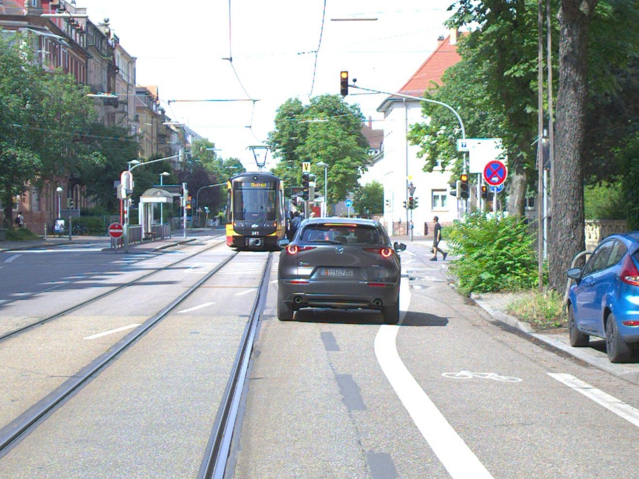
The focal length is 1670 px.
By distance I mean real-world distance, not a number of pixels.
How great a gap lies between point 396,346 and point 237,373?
4.08m

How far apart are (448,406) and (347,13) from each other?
47130 millimetres

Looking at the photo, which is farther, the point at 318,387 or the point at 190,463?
the point at 318,387

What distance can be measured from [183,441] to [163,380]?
4.15m

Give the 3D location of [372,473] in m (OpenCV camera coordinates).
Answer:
(0.32, 1.41, 10.10)

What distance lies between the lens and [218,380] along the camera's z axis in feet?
50.6

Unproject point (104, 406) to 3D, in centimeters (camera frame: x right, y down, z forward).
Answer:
(-171, 132, 1325)

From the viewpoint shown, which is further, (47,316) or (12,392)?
(47,316)

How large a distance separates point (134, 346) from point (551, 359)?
15.9ft

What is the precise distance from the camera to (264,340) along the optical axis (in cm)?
2099

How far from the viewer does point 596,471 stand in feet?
34.4

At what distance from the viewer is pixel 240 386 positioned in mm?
15045

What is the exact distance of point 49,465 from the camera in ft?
33.3

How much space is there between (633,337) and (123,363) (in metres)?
5.60

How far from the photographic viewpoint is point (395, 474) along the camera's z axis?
996cm

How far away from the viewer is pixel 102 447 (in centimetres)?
1104

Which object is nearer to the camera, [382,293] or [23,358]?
[23,358]

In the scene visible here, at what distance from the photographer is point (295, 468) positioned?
33.2 feet

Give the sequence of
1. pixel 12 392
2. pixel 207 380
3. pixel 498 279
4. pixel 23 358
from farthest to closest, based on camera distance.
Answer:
pixel 498 279
pixel 23 358
pixel 207 380
pixel 12 392

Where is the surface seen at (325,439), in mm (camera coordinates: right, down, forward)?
(40, 1366, 11498)

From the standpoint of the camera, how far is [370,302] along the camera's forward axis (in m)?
23.6

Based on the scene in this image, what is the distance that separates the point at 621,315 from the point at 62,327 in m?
7.91

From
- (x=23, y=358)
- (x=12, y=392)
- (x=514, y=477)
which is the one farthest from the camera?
(x=23, y=358)
